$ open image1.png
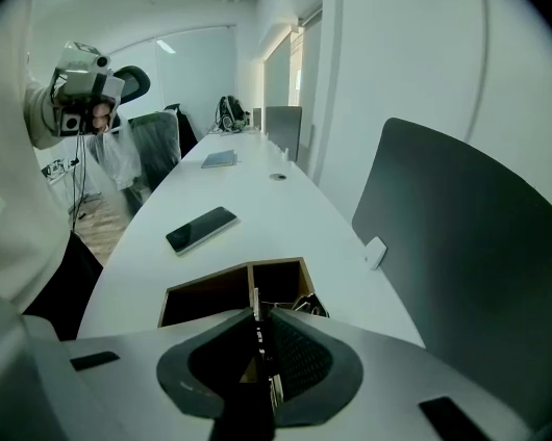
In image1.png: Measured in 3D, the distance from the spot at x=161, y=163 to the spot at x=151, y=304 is 75.2cm.
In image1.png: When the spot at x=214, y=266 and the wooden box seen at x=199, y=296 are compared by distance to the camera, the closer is the wooden box seen at x=199, y=296.
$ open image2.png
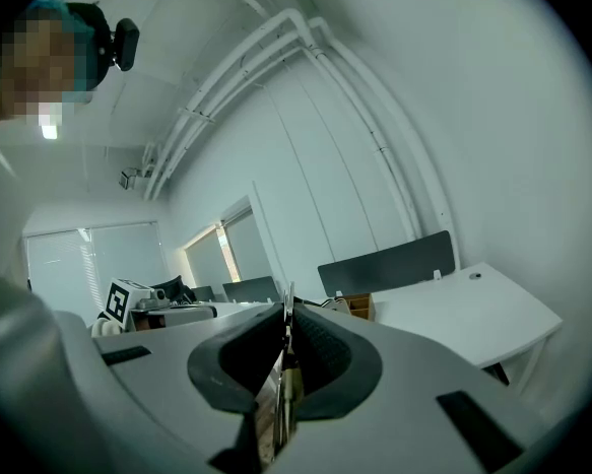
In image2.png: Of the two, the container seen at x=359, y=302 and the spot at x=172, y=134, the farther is the spot at x=172, y=134.
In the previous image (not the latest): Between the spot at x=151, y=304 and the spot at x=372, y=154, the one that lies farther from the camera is the spot at x=372, y=154.
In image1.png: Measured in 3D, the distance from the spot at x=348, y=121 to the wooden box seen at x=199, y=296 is 60.8cm.
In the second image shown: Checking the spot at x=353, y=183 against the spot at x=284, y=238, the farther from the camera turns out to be the spot at x=284, y=238.
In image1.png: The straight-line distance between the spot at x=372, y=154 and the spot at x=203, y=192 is 52.2cm.
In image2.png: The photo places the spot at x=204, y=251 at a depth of 214.9cm.
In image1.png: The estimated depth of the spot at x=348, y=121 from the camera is 45.4cm.
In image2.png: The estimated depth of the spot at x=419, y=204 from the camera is 75.8cm.
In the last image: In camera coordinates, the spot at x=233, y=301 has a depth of 160.4cm.
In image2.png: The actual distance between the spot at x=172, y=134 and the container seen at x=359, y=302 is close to 235.1cm.
